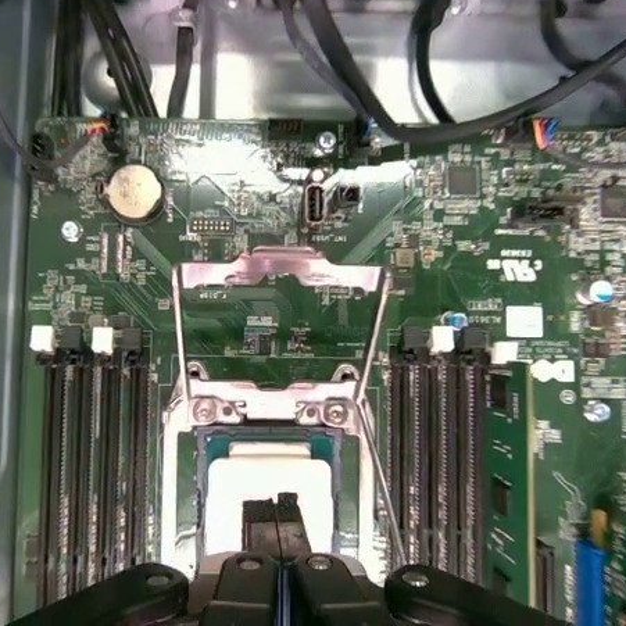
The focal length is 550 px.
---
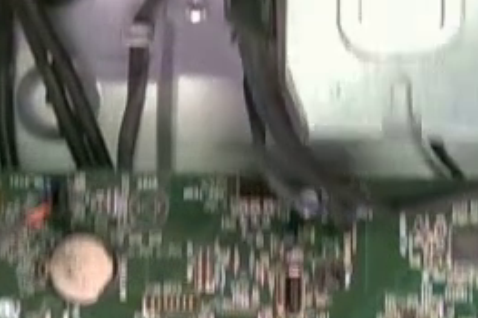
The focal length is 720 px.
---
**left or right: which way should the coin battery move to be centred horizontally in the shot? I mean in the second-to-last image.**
right

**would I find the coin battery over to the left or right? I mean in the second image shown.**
left

